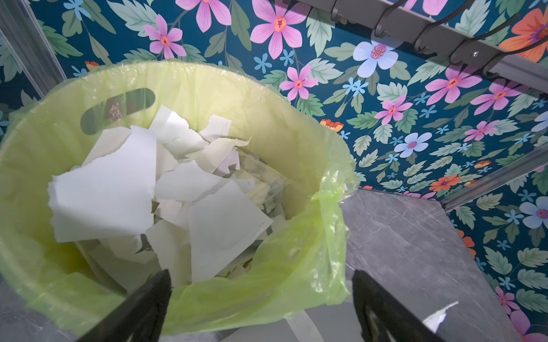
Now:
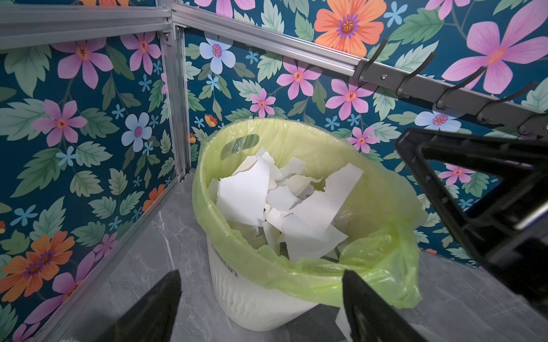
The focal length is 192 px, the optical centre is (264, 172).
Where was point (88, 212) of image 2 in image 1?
out of view
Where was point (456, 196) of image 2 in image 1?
[390, 134]
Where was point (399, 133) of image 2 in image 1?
[337, 72]
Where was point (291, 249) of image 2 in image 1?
[196, 252]
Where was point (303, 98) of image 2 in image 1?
[220, 29]
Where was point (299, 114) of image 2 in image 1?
[220, 54]
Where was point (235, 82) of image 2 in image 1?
[112, 5]
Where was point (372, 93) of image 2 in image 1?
[304, 18]
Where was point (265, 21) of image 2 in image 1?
out of view
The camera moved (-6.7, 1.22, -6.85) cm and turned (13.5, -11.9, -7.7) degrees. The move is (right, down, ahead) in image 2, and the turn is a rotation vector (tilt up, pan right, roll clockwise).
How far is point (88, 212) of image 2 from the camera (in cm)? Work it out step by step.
In image 1: out of view, so can't triangulate
Depth by eye ≈ 37.8 cm
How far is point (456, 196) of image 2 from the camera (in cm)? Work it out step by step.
In image 1: (390, 134)
Lens distortion: small
Corrected for the turn = (390, 134) rotated by (-13.5, 11.9, 7.7) degrees = (457, 200)
Shift in y = 200 - 196 = 4 px, too small to triangulate
Depth by eye ≈ 50.2 cm
